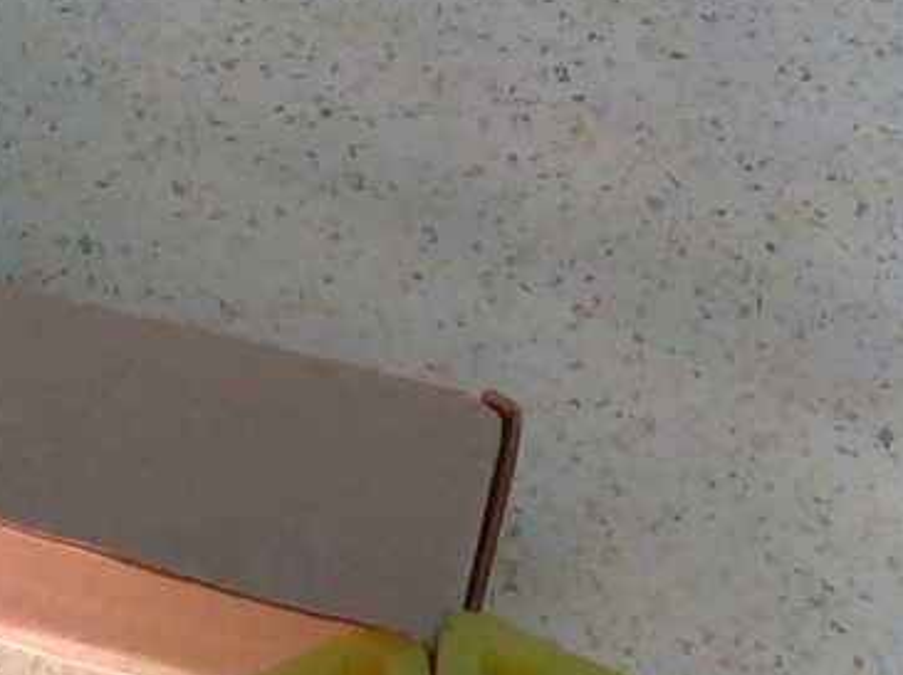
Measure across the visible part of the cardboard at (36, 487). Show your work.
Real size ≈ 4.2 cm
Edges: (2, 639), (77, 304)
Apparent size = sqrt((77 - 2)^2 + (639 - 304)^2) = 343 px
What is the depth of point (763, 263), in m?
0.22
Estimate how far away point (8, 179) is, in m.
0.24
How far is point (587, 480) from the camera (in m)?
0.21
